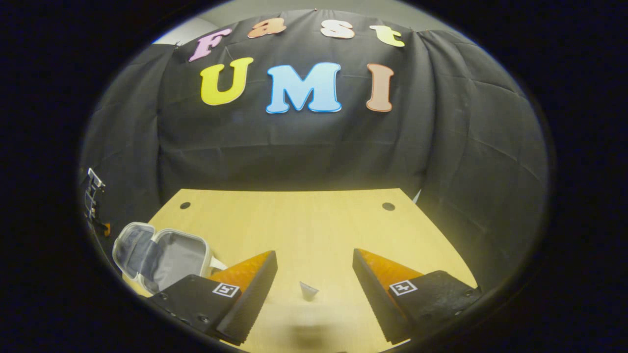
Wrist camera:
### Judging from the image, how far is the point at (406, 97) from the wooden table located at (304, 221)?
82.6cm

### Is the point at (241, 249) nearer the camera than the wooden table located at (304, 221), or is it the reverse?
the point at (241, 249)

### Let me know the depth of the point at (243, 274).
8.8cm

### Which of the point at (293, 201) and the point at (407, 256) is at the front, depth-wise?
the point at (407, 256)

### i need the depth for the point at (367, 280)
8.9cm

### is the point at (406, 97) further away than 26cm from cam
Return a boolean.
true

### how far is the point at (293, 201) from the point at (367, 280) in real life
47.9cm

